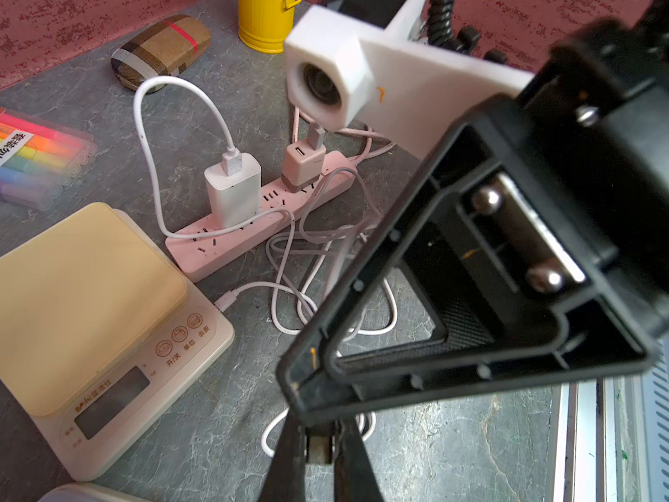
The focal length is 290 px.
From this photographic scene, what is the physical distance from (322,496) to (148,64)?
1.596 ft

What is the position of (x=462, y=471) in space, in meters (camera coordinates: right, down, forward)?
(0.110, 0.179, 0.263)

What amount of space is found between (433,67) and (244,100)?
1.289 feet

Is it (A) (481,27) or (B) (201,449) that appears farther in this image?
(A) (481,27)

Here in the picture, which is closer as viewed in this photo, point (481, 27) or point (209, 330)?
point (209, 330)

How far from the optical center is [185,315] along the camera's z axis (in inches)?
9.79

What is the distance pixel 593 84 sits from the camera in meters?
0.07

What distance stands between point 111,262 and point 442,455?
32.6 centimetres

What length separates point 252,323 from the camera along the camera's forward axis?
279 mm

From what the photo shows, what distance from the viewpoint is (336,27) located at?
10.5 centimetres

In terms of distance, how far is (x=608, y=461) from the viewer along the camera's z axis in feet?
0.98

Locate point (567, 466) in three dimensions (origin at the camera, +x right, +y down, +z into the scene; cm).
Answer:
(21.5, 18.8, 28.7)

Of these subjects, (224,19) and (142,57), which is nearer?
(142,57)

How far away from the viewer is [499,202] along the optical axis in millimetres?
73

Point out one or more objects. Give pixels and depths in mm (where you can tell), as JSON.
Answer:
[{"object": "cable plug", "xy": [318, 447]}, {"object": "strip", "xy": [260, 226], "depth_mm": 298}]

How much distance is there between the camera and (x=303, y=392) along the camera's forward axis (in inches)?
2.99

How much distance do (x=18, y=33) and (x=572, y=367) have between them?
0.59m

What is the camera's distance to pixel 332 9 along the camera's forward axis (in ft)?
0.35
